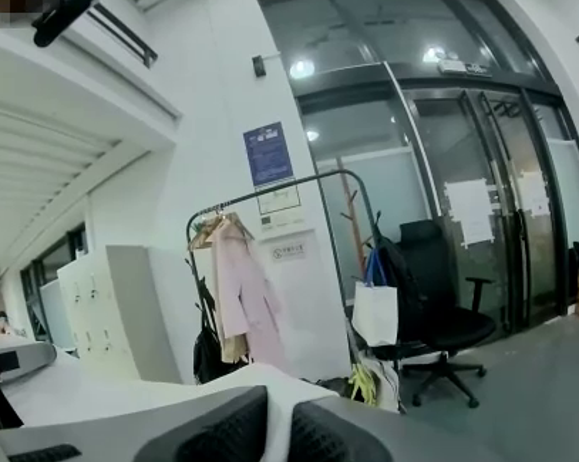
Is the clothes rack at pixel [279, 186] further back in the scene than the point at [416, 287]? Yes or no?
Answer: yes
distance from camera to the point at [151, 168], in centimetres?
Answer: 180.6 cm
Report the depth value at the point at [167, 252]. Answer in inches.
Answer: 67.1 in
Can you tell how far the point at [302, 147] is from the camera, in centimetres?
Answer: 158.8 cm
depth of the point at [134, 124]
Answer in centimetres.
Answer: 134.6 cm
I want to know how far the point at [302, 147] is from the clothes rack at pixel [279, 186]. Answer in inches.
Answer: 22.5 in
